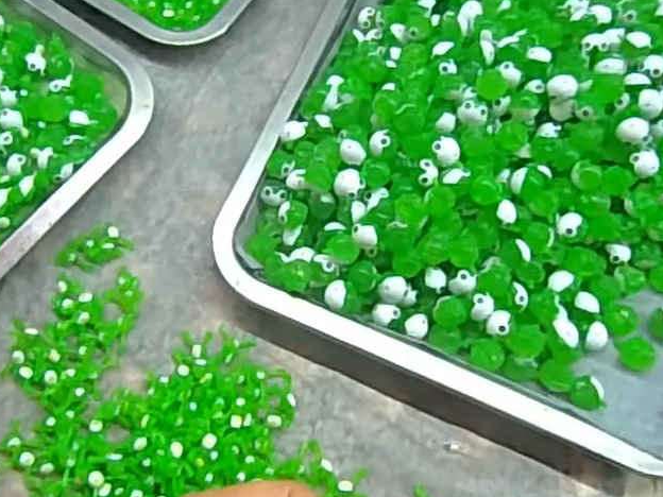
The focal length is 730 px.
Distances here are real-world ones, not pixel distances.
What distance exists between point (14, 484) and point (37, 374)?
5.0cm

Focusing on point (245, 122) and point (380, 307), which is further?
point (245, 122)

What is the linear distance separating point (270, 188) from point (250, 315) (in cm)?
6.8

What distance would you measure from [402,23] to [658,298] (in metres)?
0.205

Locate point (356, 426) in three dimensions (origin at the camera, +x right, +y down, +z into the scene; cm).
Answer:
(1.1, 8.6, 37.6)

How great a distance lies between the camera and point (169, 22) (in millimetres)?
424

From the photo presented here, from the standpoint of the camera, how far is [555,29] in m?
0.412

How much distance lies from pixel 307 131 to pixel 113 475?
199 mm

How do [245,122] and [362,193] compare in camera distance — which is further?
[245,122]

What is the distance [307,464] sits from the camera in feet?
1.188

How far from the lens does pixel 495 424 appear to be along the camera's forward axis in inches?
15.18

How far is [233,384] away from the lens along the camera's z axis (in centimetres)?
36.6

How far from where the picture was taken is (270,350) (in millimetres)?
382

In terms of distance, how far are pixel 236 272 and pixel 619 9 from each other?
26.6 cm

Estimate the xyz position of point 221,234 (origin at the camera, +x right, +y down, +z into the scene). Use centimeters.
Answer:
(-5.8, -0.8, 38.1)

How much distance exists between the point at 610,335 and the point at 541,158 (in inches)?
3.82

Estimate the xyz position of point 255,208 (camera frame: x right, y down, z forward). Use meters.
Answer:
(-0.042, -0.022, 0.393)

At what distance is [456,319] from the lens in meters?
0.378

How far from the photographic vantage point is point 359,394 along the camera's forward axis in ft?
1.255

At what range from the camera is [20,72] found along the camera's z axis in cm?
40.5

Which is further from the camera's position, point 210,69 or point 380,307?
point 210,69
